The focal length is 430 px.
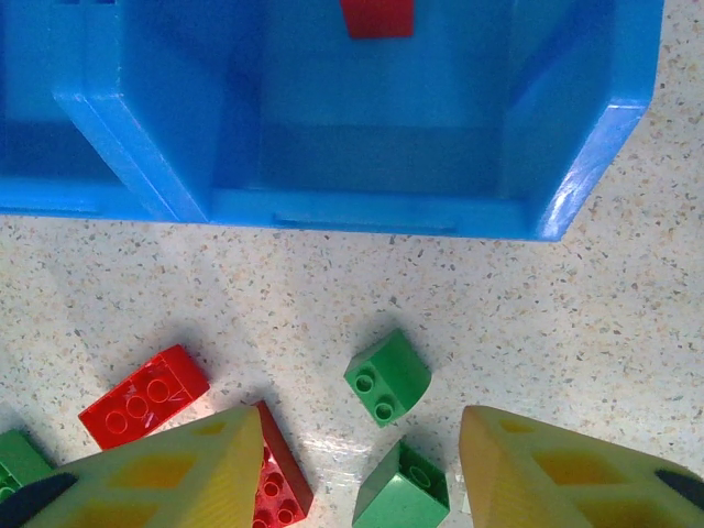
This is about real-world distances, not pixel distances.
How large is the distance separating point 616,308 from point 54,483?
0.233 m

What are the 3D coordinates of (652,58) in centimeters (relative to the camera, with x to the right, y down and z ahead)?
(7.2, -5.1, 10.3)

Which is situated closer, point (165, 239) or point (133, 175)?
point (133, 175)

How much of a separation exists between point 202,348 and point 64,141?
14.2 centimetres

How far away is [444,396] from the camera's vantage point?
0.755ft

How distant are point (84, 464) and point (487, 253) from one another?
0.194 meters

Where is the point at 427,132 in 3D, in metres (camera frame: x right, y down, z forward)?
(0.037, -0.069, 0.217)

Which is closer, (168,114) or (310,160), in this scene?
(168,114)

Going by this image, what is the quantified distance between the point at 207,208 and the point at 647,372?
22.6 centimetres

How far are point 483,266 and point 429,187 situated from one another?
0.049 meters

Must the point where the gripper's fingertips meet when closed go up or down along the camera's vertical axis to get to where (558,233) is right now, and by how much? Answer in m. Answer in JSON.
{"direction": "up", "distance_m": 0.047}

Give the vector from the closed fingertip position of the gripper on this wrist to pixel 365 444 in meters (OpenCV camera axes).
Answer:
(0.005, 0.063, 0.145)

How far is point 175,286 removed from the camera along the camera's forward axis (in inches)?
9.64

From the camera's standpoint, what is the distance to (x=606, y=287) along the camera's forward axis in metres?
0.215

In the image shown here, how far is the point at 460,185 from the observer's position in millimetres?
216

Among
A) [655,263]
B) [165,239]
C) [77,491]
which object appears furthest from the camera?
[165,239]

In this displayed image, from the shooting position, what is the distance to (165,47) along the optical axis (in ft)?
0.461

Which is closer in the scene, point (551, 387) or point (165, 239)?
point (551, 387)

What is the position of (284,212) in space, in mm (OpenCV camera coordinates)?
(-29, -23, 178)

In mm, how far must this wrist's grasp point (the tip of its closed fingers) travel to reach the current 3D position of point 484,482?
28

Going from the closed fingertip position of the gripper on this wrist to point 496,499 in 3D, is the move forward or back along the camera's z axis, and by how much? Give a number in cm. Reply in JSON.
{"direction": "back", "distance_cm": 2.2}

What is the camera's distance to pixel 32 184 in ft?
0.632

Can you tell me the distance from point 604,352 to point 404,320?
0.337 feet

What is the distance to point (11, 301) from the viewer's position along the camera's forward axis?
260 millimetres

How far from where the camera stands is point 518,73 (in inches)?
7.61

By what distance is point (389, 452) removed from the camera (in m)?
0.235

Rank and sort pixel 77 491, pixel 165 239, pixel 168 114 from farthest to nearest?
pixel 165 239 → pixel 168 114 → pixel 77 491
